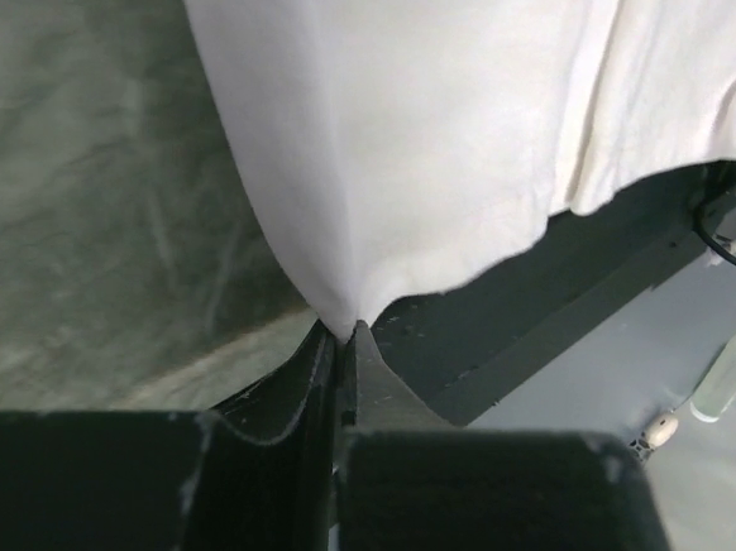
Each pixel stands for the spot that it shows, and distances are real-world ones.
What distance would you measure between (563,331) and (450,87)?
0.193m

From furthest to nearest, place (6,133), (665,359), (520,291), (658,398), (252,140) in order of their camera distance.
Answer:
(658,398) > (665,359) > (520,291) > (252,140) > (6,133)

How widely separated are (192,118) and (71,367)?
0.070 meters

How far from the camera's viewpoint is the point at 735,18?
0.203m

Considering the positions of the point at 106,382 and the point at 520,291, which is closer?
the point at 106,382

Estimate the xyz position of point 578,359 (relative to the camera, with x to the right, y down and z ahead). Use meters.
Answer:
(0.143, 0.057, 0.337)

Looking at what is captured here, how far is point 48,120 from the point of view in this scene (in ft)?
0.301

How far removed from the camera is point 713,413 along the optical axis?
70.8 cm

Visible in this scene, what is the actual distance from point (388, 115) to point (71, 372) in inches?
4.13

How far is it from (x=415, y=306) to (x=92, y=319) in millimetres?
112

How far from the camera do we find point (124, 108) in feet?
0.321

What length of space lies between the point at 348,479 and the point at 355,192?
0.365ft

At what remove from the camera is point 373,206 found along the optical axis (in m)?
0.143

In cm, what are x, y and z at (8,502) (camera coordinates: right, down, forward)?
(-2.2, 1.4, 3.0)

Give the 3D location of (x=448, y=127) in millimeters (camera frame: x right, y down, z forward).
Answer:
(23, -43, 144)

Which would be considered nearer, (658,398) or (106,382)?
(106,382)

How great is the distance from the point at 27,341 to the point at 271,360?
7.1 centimetres

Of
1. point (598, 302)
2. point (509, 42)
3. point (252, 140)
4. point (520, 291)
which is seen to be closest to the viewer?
point (252, 140)

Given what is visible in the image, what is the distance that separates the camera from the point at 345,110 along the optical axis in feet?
0.405

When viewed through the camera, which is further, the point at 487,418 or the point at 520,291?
the point at 487,418

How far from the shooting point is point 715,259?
38.8 cm

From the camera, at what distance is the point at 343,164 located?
0.130 m

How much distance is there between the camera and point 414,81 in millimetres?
130
